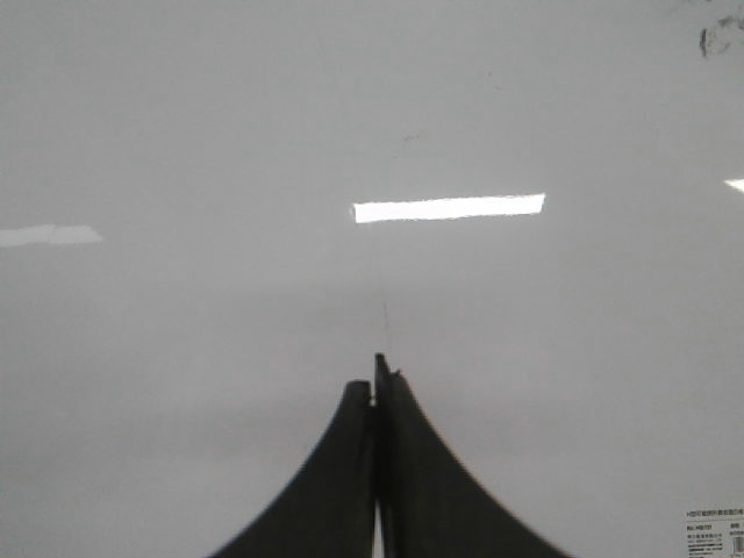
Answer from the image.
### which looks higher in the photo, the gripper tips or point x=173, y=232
In the photo, point x=173, y=232 appears higher than the gripper tips.

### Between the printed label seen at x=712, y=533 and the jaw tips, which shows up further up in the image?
In the image, the jaw tips appear further up.

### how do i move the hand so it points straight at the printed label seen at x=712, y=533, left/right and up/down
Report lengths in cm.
Before approaching the printed label seen at x=712, y=533, the arm must first move 16.3 cm right and 15.0 cm down.

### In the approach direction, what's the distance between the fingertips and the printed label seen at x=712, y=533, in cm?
Looking down the gripper's axis, the fingertips are behind the printed label seen at x=712, y=533 by 12.0 cm.

